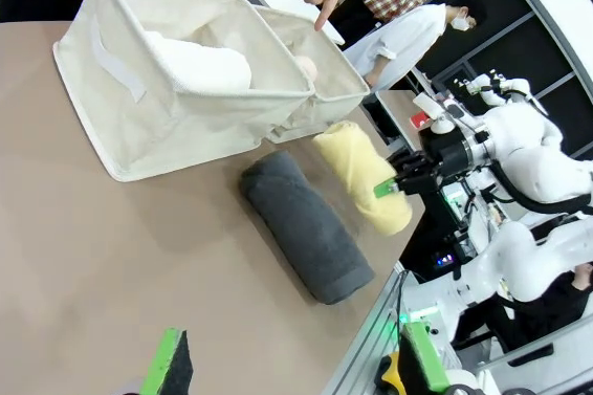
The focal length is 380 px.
- If you measured the dark grey towel @ (312, 237) with a tape, what would you get along its longest side?
1: 20.4 centimeters 2: 74.2 centimeters 3: 31.3 centimeters 4: 48.2 centimeters
- 1
